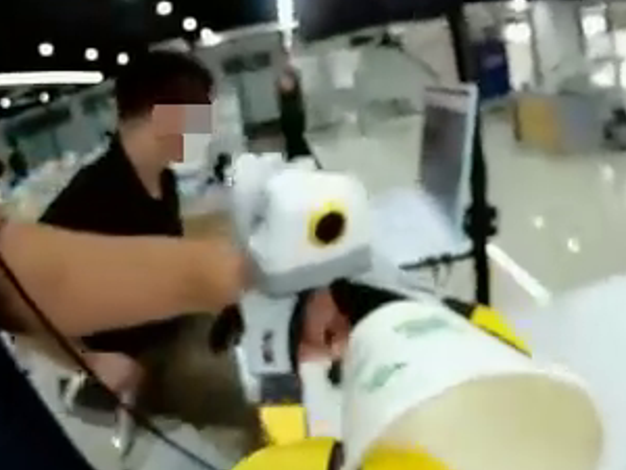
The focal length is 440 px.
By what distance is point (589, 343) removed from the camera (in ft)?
1.906

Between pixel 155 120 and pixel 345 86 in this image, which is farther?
pixel 345 86

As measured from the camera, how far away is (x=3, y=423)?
221 millimetres

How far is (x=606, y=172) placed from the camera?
4.094 metres

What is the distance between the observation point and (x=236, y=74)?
655.7 cm

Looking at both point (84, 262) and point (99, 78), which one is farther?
point (99, 78)

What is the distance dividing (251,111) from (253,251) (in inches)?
270.39

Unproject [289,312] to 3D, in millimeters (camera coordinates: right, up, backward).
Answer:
(-14, -46, -258)

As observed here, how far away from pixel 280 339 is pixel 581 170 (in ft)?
16.811

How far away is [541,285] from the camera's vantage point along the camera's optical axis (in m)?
2.454

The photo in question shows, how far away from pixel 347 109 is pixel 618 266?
4949 millimetres

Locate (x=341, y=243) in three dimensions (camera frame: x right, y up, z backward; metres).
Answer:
(0.017, -0.005, -0.265)

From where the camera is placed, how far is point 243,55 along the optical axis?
6.461 meters

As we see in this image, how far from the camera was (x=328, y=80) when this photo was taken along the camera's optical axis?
6.498 metres

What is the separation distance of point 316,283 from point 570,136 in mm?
5393

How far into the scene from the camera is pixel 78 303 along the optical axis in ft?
1.040

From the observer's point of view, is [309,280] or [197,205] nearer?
[309,280]

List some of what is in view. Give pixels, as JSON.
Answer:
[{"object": "paper cup", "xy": [472, 404]}, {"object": "seated person", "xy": [149, 184]}]
